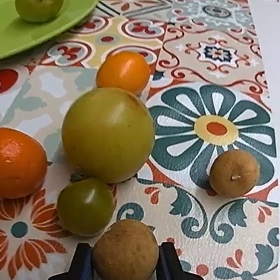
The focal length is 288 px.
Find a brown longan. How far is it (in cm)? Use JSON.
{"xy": [126, 259], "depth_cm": 10.4}
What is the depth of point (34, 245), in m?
0.144
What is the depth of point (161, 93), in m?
0.199
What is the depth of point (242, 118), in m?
0.185
